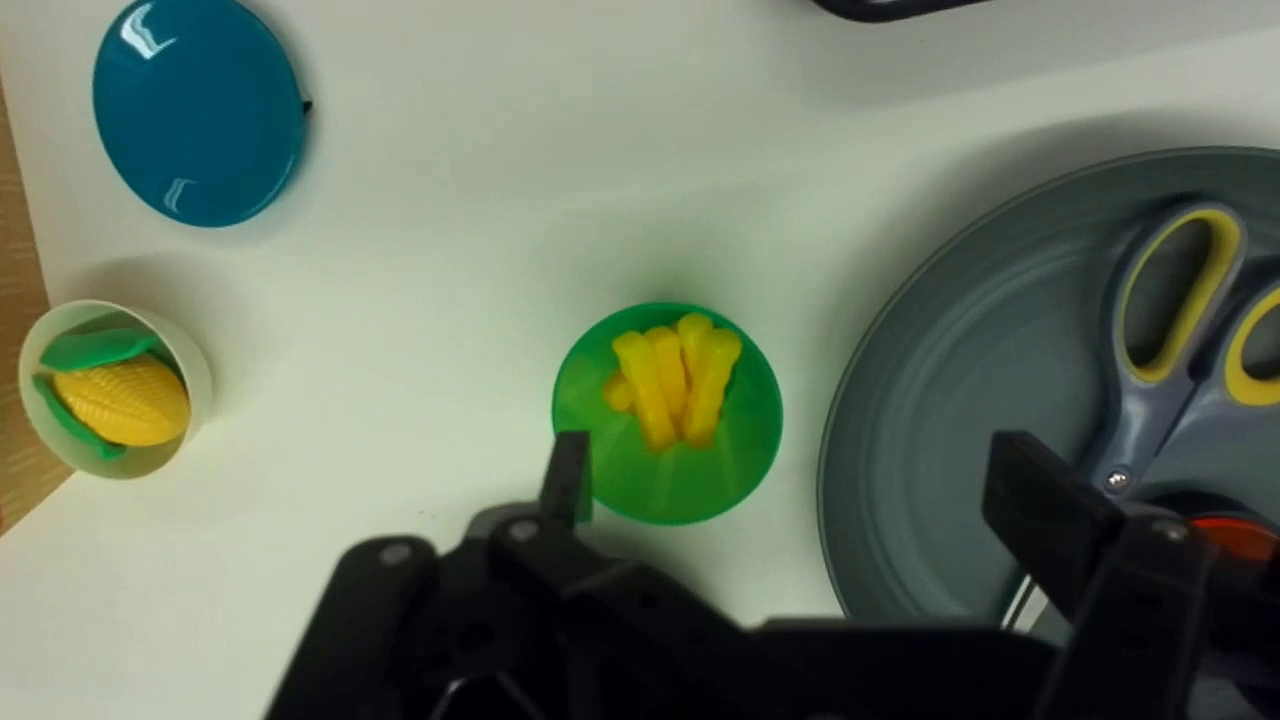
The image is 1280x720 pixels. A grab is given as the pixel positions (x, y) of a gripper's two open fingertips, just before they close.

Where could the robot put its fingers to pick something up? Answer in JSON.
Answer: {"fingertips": [[603, 462], [767, 324]]}

